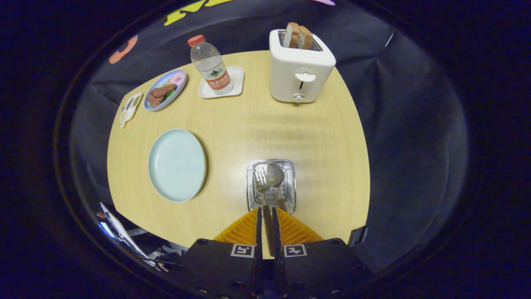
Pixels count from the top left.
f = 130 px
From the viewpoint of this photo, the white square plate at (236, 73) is 13.5 inches away.
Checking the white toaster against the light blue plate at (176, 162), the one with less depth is the white toaster.
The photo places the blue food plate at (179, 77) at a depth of 13.0 inches.
